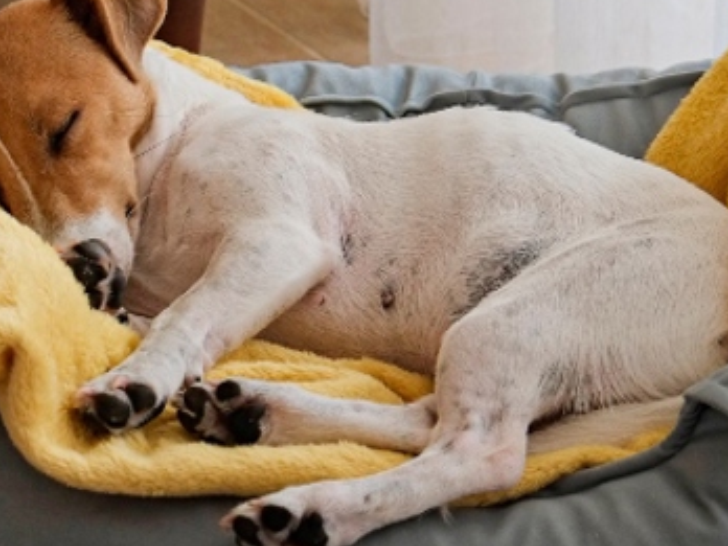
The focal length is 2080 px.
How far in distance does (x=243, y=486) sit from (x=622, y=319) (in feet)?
1.53

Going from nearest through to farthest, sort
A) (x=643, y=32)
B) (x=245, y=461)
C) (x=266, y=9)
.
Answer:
1. (x=245, y=461)
2. (x=643, y=32)
3. (x=266, y=9)

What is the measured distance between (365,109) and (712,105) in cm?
52

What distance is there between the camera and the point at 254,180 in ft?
8.09

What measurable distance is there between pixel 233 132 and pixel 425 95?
550mm

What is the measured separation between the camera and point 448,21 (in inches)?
156

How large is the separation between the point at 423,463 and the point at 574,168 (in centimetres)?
54

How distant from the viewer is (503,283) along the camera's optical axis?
2.39 m

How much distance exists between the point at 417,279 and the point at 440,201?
98 millimetres

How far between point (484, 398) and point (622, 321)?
0.19 m

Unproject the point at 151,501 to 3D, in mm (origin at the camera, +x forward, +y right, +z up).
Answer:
(2048, -210, -225)

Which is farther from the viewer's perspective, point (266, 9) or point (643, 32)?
point (266, 9)

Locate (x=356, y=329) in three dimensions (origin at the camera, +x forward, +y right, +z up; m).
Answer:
(2.48, -0.01, -0.07)

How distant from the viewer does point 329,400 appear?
87.8 inches

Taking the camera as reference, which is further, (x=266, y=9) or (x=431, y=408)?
(x=266, y=9)

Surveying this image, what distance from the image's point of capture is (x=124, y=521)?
202 cm

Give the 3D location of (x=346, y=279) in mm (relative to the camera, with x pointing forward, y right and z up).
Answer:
(2471, -21, -7)

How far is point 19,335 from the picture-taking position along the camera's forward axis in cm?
207

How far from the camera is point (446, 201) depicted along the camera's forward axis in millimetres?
2471

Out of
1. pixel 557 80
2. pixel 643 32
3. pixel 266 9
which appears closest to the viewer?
pixel 557 80

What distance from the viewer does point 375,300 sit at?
2.47 m

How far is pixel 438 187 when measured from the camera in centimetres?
249

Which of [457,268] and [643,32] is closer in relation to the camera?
[457,268]
